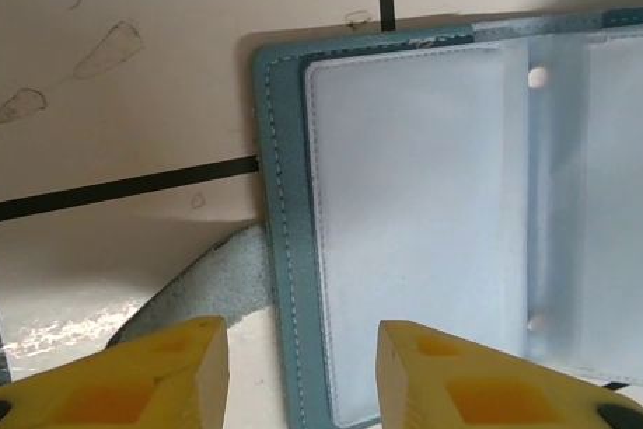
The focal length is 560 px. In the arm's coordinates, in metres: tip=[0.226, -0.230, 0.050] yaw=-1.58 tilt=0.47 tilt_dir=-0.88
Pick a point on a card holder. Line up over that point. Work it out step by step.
Card holder: pixel (278, 168)
Going straight down, the gripper lands at: (238, 259)
Offset right in the image ≈ 0.009 m
Offset up in the image ≈ 0.022 m
Image right, in the arm's axes = (cos(yaw), sin(yaw)) = (cos(-1.58), sin(-1.58)) = (-0.009, -1.000)
Image up, in the arm's axes = (-sin(yaw), cos(yaw)) = (1.000, -0.009)
Move = offset right × image right + offset up × image up = 0.009 × (-0.009, -1.000) + 0.022 × (1.000, -0.009) = (0.022, -0.009) m
New position = tip + move = (0.226, -0.230) + (0.022, -0.009) = (0.248, -0.239) m
Length of the move = √(0.022² + (-0.009)²) = 0.024 m
Already lined up (within 0.02 m)? 0.024 ≥ 0.02, so no
